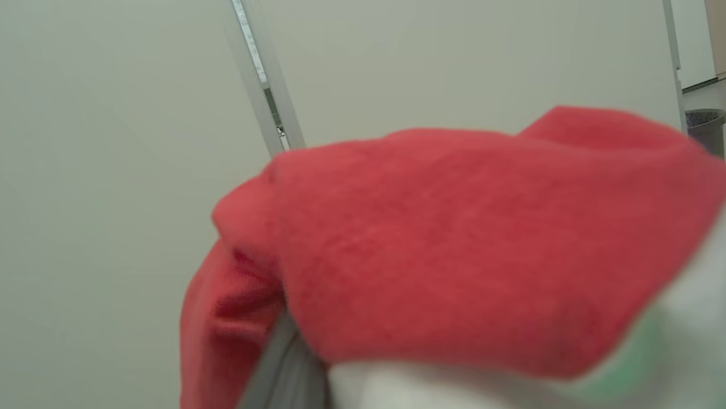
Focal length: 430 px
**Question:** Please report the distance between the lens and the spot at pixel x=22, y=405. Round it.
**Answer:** 0.85 m

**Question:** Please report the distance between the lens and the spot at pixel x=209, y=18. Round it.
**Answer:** 0.85 m

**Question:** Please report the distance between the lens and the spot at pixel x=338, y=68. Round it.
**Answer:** 0.93 m

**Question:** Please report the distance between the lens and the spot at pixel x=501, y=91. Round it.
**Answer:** 1.03 m

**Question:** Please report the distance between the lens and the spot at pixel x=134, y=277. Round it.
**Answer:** 0.88 m

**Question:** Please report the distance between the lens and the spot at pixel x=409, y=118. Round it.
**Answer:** 0.99 m

